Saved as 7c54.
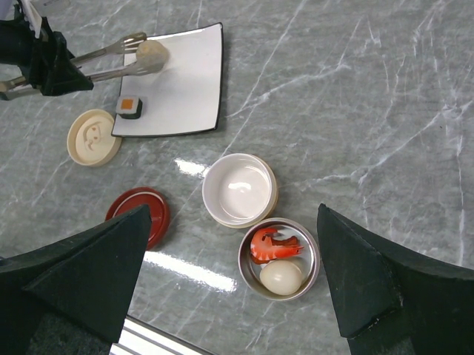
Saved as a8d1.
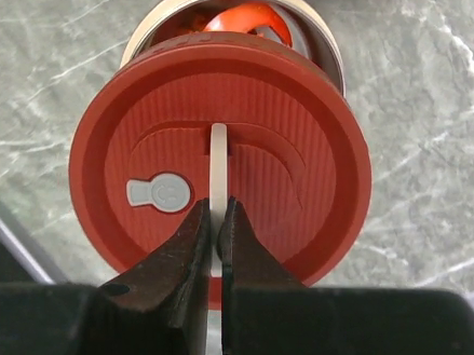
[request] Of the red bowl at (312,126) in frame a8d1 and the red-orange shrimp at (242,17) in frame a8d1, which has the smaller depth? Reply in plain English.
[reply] Of the red bowl at (312,126) in frame a8d1 and the red-orange shrimp at (242,17) in frame a8d1, the shallower in depth is the red bowl.
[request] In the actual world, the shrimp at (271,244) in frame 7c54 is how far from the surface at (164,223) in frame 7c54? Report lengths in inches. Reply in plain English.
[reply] From the shrimp at (271,244) in frame 7c54 to the surface at (164,223) in frame 7c54 it is 7.3 inches.
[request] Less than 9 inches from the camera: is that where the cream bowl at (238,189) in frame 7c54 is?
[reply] no
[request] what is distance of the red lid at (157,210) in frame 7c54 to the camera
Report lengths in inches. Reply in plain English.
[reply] The red lid at (157,210) in frame 7c54 lies at roughly 20.0 inches from the camera.
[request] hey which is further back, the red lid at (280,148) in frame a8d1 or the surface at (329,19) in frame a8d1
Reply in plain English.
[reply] As for the red lid at (280,148) in frame a8d1 and the surface at (329,19) in frame a8d1, the farther away is the surface at (329,19) in frame a8d1.
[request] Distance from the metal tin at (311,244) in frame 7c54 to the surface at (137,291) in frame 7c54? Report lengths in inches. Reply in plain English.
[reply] The metal tin at (311,244) in frame 7c54 lies at a distance from the surface at (137,291) in frame 7c54 of about 12.3 inches.
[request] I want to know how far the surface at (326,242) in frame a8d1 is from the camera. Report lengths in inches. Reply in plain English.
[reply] The range from the camera to the surface at (326,242) in frame a8d1 is 6.8 inches.
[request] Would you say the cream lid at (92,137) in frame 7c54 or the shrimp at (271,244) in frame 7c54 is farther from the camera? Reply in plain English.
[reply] Of the cream lid at (92,137) in frame 7c54 and the shrimp at (271,244) in frame 7c54, the more distant from the viewpoint is the cream lid.
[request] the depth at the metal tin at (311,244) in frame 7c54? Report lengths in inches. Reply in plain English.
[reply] From where the picture was taken, the metal tin at (311,244) in frame 7c54 is about 17.0 inches away.
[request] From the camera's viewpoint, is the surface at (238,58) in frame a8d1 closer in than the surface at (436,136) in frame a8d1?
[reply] yes
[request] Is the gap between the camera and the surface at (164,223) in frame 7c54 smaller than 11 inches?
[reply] no
